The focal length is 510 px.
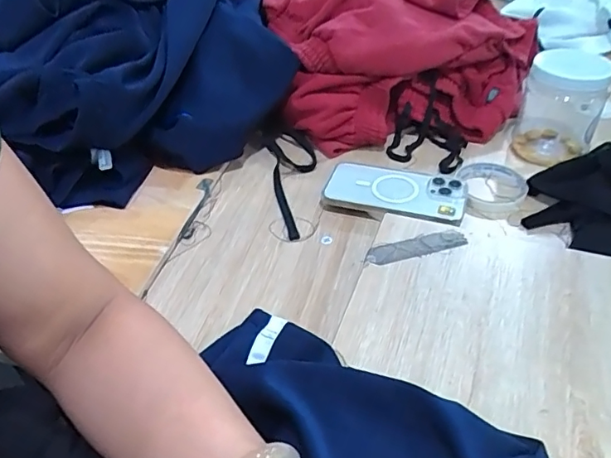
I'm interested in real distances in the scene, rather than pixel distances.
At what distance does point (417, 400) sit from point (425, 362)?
0.182 feet

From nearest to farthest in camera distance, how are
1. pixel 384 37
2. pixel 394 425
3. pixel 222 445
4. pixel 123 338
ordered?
pixel 222 445 < pixel 123 338 < pixel 394 425 < pixel 384 37

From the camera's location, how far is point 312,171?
0.67 m

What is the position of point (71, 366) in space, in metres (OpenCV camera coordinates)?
(-0.138, 0.081, 0.301)

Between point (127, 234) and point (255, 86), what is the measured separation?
0.24 m

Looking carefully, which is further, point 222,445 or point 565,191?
point 565,191

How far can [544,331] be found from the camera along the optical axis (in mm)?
409

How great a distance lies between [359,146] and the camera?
0.69m

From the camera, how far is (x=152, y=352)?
0.988ft

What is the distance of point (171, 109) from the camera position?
2.017 ft

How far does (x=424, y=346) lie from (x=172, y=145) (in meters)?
0.41

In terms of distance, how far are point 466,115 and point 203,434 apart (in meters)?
0.57

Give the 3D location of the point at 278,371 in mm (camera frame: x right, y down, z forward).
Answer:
(-20, 106, 379)

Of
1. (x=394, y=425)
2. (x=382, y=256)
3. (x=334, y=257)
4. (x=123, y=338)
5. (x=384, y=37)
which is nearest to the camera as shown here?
(x=123, y=338)

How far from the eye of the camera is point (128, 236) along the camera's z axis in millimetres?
576

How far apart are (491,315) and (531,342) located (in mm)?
37

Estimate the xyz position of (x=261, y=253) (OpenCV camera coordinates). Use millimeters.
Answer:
(-48, 26, 558)

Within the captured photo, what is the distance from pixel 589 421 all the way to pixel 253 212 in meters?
0.40

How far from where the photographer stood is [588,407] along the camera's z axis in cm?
35.8

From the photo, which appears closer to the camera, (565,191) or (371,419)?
(371,419)

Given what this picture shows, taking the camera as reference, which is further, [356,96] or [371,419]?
[356,96]

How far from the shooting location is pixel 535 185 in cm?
60.5

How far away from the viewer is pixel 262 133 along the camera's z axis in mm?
743
